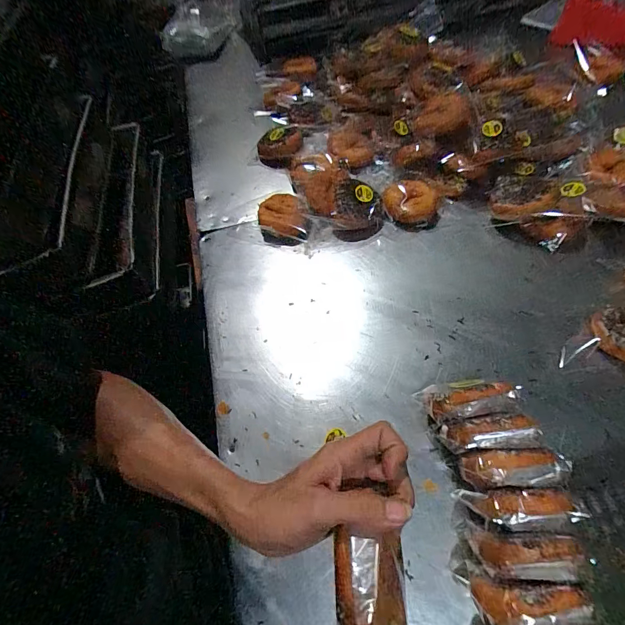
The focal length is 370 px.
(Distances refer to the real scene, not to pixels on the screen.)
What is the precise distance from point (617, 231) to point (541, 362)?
264mm

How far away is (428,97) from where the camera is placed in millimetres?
747

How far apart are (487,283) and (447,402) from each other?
0.257 metres

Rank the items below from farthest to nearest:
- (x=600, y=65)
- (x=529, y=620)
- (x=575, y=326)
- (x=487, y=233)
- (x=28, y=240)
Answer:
(x=600, y=65) → (x=487, y=233) → (x=575, y=326) → (x=28, y=240) → (x=529, y=620)

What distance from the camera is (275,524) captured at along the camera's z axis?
0.244m

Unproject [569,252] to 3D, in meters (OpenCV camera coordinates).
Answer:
(0.414, -0.097, 0.596)

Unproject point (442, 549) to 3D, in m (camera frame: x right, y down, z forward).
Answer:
(0.143, 0.260, 0.406)

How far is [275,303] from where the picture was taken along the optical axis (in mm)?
605

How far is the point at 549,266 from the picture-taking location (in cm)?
59.8

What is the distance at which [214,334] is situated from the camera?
0.595m

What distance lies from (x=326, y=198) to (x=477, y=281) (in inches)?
11.71

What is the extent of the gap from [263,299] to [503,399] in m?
0.376

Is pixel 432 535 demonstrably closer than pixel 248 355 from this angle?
Yes

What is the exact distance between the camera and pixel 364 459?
0.269 meters

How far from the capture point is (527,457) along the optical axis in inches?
14.72

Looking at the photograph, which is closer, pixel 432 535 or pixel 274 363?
pixel 432 535

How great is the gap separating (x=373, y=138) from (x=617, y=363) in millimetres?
567

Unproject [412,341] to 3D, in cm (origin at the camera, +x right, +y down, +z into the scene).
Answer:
(14.8, 4.4, 55.0)

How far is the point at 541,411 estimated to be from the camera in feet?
1.572

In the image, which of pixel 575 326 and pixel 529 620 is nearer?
pixel 529 620

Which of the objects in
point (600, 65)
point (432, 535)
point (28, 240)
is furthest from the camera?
point (600, 65)

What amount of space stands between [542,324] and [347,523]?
1.499 feet

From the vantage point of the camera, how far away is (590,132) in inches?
27.75
